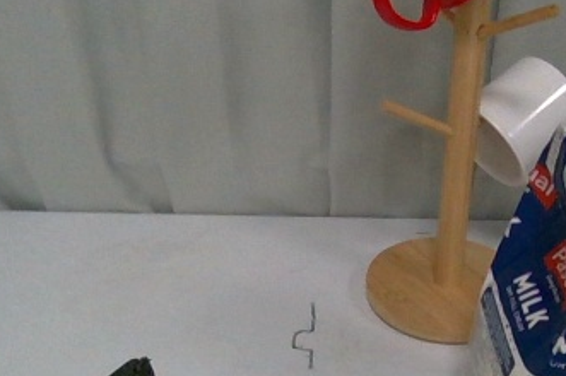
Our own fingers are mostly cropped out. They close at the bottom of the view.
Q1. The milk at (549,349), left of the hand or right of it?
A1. right

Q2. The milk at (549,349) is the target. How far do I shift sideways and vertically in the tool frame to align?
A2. 77 millimeters to the right; 136 millimeters down

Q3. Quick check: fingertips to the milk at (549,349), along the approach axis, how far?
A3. approximately 162 millimeters

